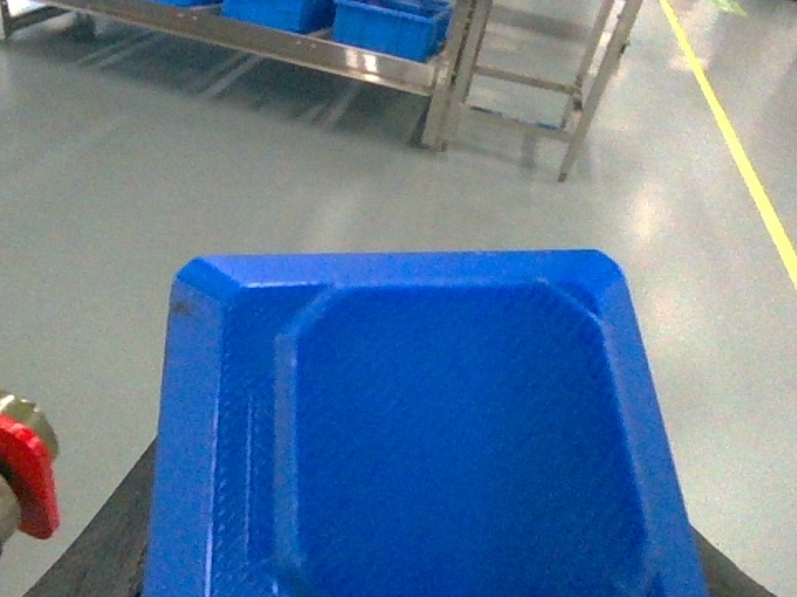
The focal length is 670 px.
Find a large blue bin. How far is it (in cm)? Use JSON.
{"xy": [414, 452], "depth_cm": 6.4}
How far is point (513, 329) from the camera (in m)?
0.066
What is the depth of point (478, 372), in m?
0.066
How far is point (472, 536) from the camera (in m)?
0.063
